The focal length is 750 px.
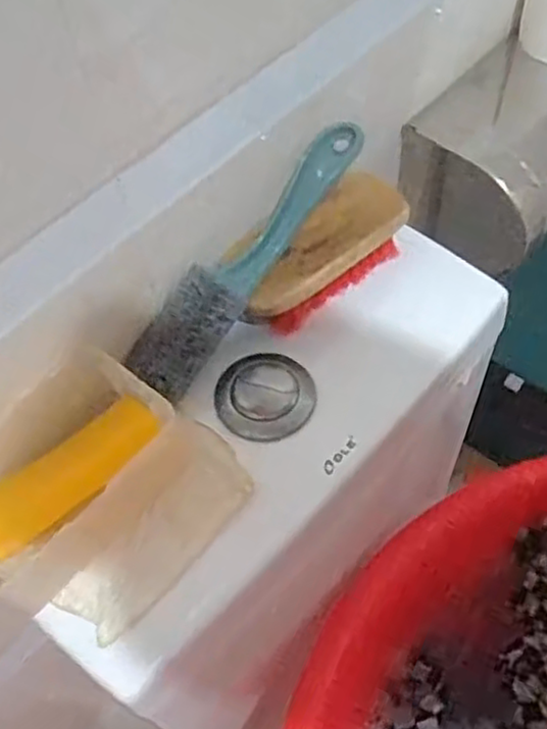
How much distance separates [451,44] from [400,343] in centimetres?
26.2

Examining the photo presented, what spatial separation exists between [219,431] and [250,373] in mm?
40

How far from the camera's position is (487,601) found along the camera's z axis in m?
0.58

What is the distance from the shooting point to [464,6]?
57.9 centimetres

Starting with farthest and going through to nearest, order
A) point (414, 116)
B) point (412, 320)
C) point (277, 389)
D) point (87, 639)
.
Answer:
point (414, 116)
point (412, 320)
point (277, 389)
point (87, 639)

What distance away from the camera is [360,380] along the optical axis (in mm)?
453

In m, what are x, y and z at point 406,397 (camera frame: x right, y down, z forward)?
(0.081, 0.020, 0.449)

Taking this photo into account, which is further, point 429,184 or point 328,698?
point 429,184

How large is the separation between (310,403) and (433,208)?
231 mm

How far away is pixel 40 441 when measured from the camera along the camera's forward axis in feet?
1.40

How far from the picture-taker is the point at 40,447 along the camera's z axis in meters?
0.43

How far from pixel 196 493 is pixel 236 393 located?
0.07 m

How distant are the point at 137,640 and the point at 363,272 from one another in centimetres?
26.1

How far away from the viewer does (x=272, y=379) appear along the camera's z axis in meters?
0.44

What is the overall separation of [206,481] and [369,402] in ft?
0.35

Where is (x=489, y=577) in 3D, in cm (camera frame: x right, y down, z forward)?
(17.1, 16.9, 57.6)

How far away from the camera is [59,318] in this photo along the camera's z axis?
0.39 metres

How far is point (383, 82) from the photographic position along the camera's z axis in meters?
0.55

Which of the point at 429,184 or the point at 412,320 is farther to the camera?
the point at 429,184

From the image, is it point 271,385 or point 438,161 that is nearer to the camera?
point 271,385

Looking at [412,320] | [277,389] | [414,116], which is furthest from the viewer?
[414,116]

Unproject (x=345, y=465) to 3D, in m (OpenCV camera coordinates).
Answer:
(0.041, 0.058, 0.422)

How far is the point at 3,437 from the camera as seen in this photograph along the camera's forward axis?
0.41 meters
